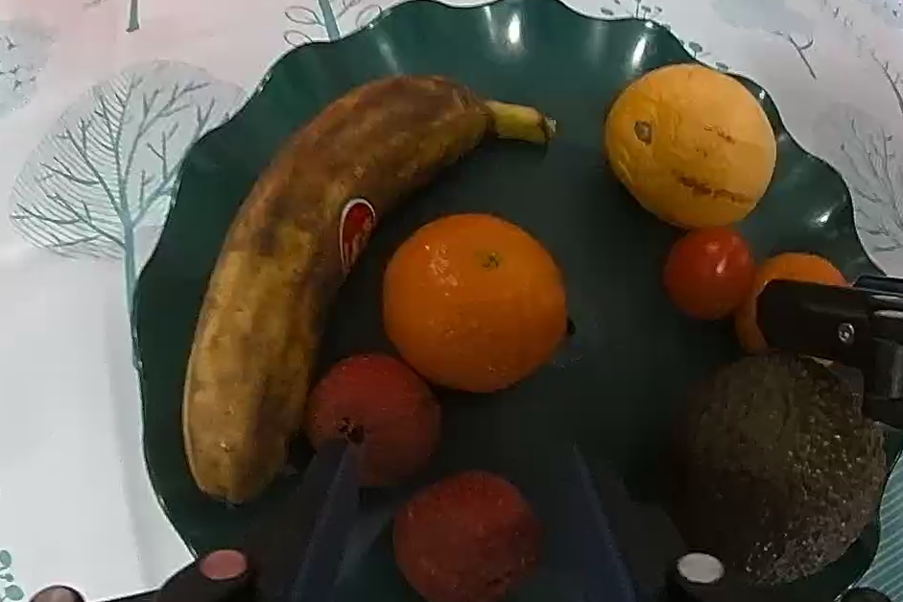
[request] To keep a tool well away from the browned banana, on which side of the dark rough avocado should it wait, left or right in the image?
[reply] right
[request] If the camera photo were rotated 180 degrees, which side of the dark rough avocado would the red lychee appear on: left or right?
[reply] right
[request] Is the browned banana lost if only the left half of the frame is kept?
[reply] no
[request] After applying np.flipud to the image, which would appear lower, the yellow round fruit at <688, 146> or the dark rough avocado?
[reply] the yellow round fruit
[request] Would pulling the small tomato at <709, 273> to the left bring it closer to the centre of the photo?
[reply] yes
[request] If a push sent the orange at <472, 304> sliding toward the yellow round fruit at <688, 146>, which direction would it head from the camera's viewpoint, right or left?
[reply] right
